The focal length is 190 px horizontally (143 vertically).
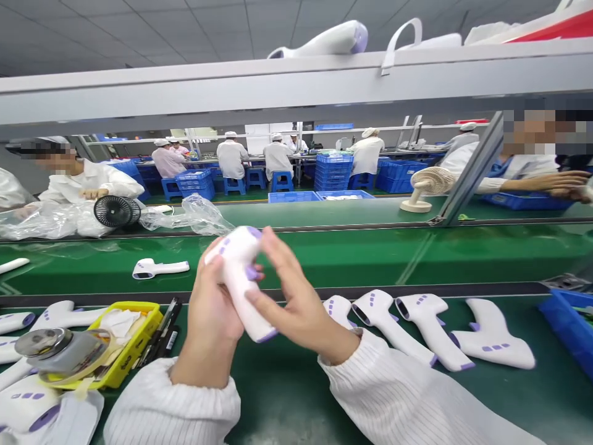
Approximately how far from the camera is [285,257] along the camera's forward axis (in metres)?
0.19

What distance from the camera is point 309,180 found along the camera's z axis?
4559mm

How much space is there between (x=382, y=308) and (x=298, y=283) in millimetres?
289

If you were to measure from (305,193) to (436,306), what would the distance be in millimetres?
1582

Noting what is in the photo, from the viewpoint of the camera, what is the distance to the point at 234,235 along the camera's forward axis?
207 millimetres

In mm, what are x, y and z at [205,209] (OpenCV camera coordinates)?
(-336, -65, 666)

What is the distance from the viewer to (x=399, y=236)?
1.04 m

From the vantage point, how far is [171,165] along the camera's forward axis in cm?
310.6

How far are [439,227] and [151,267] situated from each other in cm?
100.8

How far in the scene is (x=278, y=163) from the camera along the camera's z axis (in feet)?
11.02

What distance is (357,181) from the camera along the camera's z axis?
4.03 m

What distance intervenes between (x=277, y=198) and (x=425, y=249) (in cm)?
117.0

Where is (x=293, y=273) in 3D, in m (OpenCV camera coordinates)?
(-0.004, 0.066, 0.189)

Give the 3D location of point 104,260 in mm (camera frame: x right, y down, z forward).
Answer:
(-1502, 397, 1292)

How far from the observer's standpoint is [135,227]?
73.2cm

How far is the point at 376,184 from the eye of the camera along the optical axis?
13.544 feet
